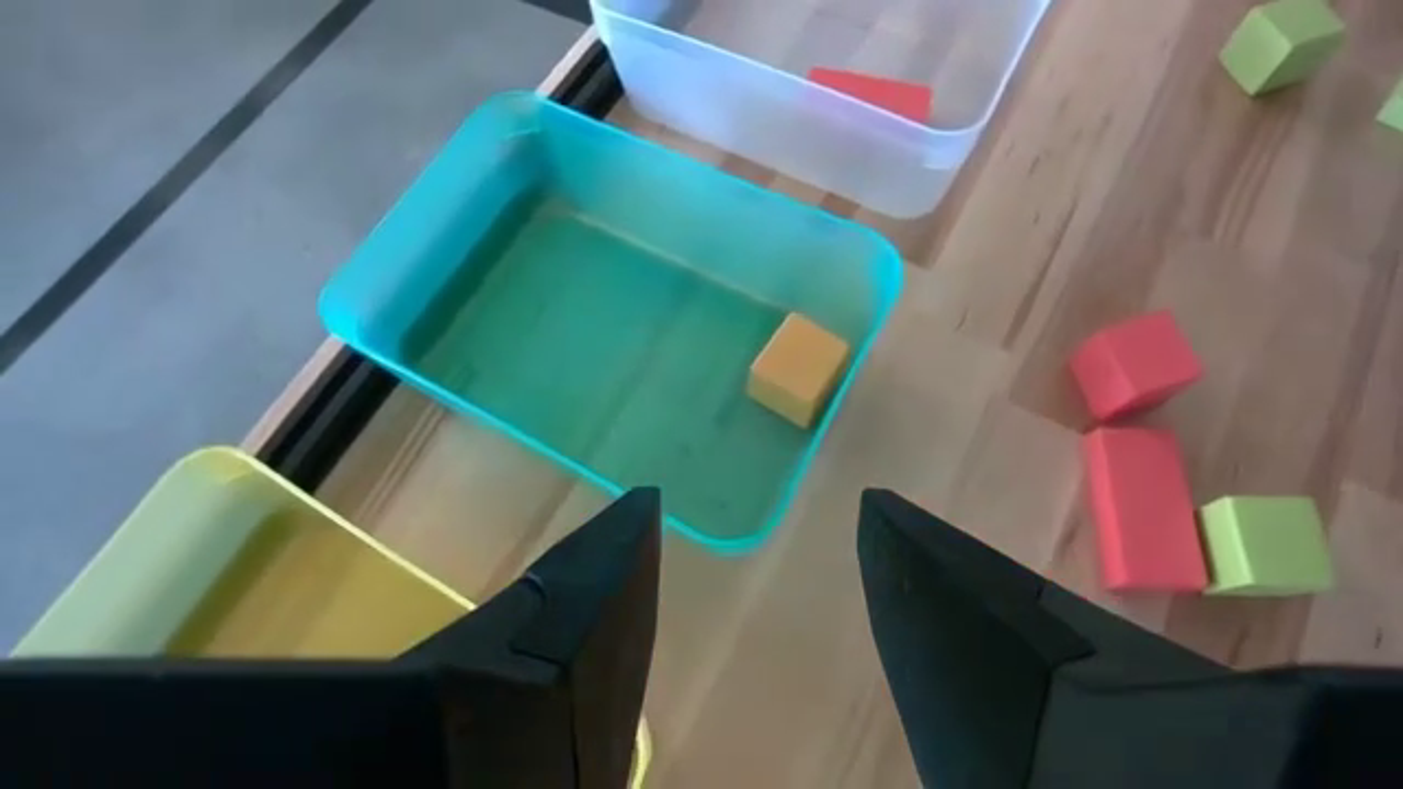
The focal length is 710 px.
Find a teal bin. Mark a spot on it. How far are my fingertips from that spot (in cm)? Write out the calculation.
Where the fingertips would meet: pixel (772, 525), depth: about 11.0 cm
Teal bin: pixel (439, 286), depth: about 30.9 cm
Forward = object depth - fingertip depth = 30.9 - 11.0 = 19.9 cm
Right of the fingertips: about -12.6 cm
Down from the fingertips: about -6.9 cm
Total distance = sqrt(forward^2 + right^2 + down^2) = sqrt(19.9^2 + (-12.6)^2 + (-6.9)^2) = 24.5 cm
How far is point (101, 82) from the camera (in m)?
1.615
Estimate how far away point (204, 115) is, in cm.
155.9
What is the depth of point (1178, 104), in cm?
35.2
